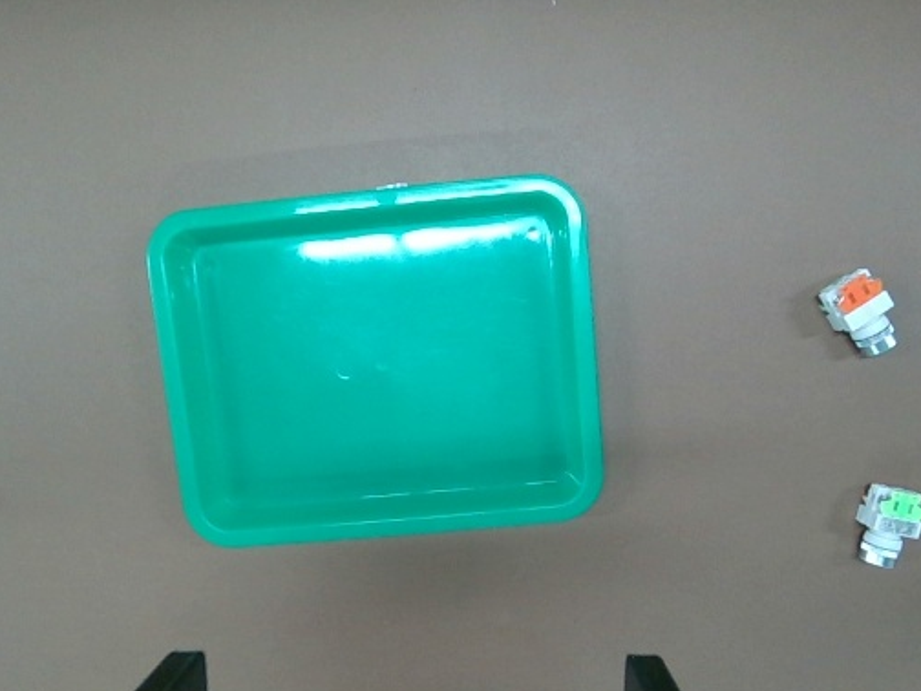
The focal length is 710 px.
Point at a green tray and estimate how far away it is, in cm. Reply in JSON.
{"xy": [377, 353], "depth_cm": 56.6}
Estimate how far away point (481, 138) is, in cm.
54.3
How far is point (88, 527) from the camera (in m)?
0.59
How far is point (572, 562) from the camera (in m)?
0.59
